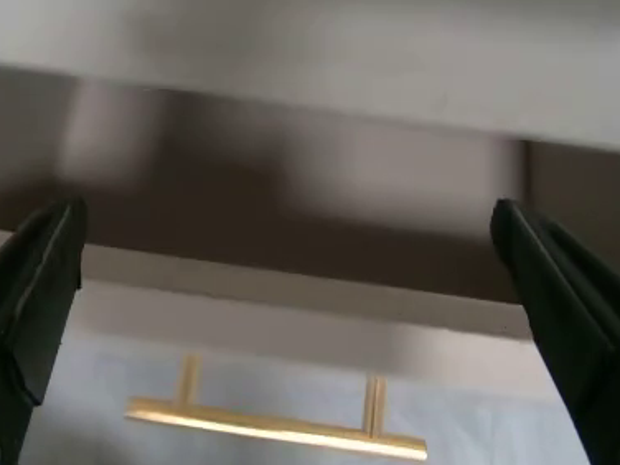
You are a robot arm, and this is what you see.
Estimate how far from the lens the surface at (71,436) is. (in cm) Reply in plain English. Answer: Roughly 61.9 cm.
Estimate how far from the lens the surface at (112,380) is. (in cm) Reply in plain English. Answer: Roughly 64.2 cm.
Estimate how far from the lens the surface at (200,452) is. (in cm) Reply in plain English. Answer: Roughly 62.9 cm.
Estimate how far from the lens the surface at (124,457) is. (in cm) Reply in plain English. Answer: Roughly 62.6 cm.
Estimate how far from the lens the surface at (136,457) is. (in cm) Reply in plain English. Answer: Roughly 62.1 cm.
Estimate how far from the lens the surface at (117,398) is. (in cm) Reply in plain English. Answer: Roughly 63.9 cm.
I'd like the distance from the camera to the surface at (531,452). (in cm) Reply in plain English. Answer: 67.6 cm, roughly.
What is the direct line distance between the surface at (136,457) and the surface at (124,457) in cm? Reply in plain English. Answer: Just about 1.7 cm.
